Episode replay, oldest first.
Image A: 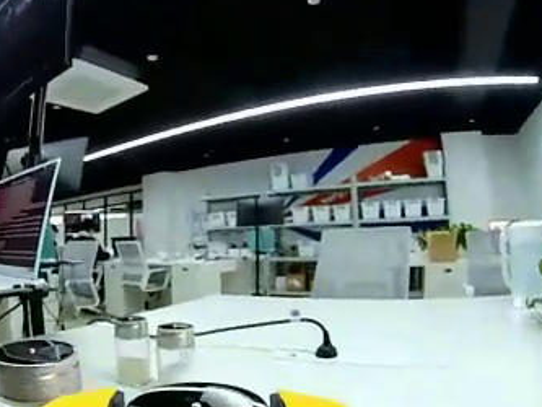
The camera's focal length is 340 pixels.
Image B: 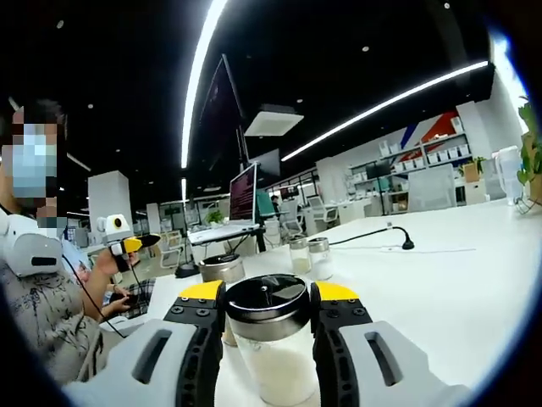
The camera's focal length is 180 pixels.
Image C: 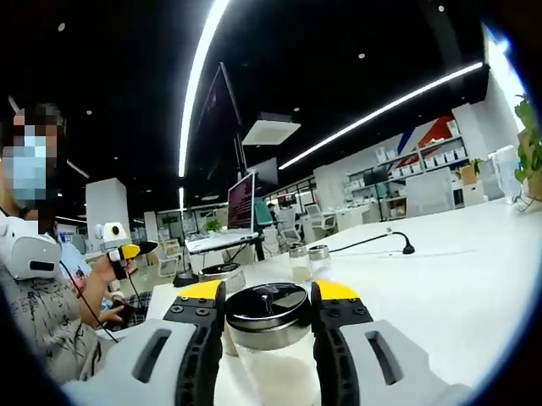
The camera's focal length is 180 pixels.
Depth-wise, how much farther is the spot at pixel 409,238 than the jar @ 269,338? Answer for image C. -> 0.39 m
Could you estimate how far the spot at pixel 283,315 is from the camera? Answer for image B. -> 0.08 m
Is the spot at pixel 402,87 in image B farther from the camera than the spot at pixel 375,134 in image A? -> no
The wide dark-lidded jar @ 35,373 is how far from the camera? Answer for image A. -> 0.13 m
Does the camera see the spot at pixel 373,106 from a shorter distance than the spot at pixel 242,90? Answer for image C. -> no
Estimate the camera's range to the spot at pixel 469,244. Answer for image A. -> 1.91 m
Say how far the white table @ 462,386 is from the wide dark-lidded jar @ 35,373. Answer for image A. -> 0.45 m
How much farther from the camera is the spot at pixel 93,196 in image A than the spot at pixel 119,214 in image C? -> 1.69 m
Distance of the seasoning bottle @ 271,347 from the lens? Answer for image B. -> 0.07 m
